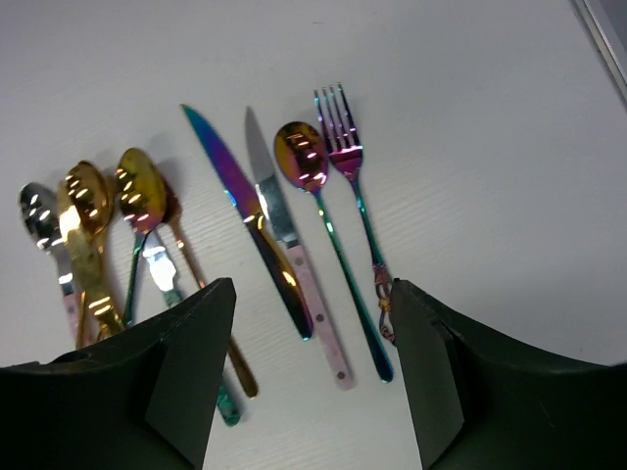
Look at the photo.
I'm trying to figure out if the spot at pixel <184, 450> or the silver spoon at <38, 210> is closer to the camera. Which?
The spot at pixel <184, 450>
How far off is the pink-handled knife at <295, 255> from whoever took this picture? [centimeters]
29.9 centimeters
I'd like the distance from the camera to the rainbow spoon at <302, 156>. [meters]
0.285 meters
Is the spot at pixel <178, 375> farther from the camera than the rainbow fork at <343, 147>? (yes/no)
No
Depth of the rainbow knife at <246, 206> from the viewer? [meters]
0.308 meters
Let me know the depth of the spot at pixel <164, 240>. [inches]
12.5 inches
